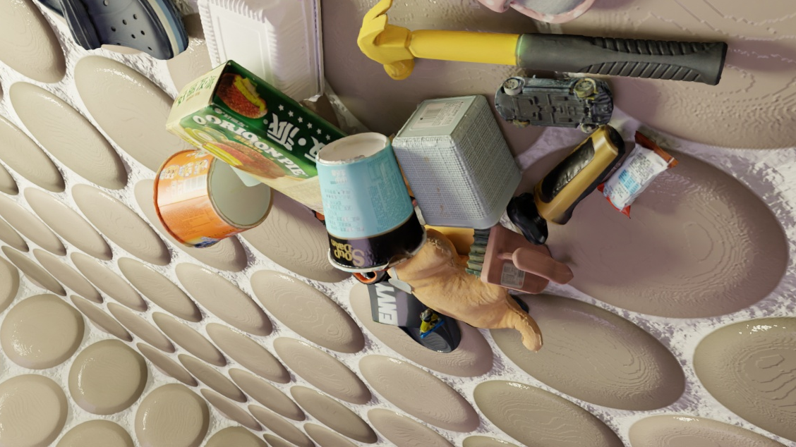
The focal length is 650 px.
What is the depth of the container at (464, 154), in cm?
66.7
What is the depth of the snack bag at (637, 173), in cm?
60.6
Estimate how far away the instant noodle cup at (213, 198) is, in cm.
93.8
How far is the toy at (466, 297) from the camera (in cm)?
83.6
